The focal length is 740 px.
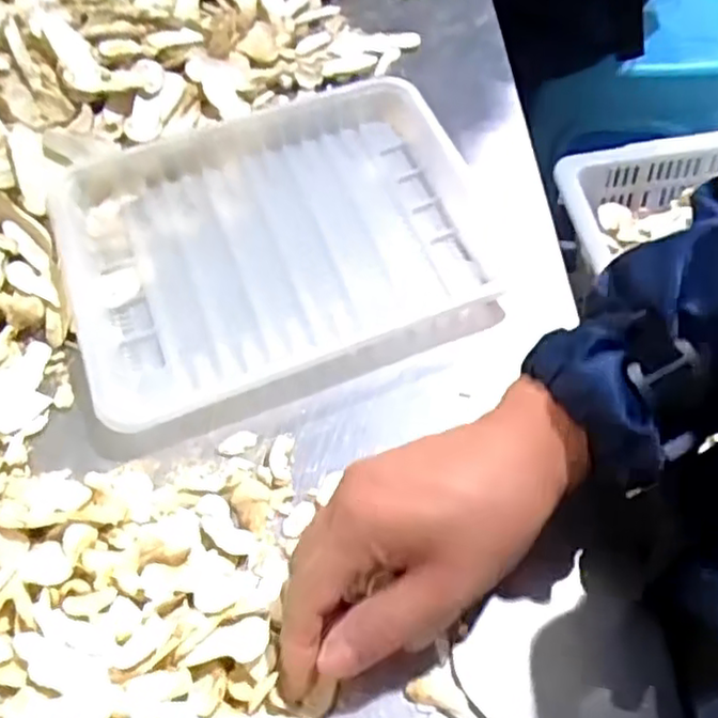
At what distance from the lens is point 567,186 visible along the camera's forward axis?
95.1cm

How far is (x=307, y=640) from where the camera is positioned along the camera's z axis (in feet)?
1.027

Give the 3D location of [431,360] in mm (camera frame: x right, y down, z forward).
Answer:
(42, 1, 435)

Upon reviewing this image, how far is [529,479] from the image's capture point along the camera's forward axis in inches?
11.64

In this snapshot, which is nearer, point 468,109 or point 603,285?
point 603,285

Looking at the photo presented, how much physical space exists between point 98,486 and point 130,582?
0.067 meters

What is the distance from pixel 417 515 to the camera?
299mm

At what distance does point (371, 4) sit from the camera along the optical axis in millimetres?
643

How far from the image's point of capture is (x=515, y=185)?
50.3 centimetres

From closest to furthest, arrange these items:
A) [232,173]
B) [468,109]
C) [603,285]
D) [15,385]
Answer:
[603,285]
[15,385]
[232,173]
[468,109]

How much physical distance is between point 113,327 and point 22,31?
0.212 m

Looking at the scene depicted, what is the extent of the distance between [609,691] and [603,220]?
737 millimetres

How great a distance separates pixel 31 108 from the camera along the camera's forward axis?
1.579 feet

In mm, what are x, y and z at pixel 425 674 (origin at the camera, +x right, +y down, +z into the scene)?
(30, 143, 337)

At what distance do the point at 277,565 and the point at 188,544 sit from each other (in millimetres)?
46

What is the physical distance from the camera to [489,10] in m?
0.614

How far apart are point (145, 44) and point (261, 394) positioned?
29.1 cm

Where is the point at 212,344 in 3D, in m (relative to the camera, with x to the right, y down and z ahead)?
(-0.089, -0.009, 0.449)

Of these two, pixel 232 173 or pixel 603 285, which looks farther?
pixel 232 173

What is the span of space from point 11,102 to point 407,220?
0.267 meters

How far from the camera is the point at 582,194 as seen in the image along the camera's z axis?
3.127 ft

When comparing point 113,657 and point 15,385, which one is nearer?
point 113,657

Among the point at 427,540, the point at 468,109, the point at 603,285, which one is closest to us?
the point at 427,540
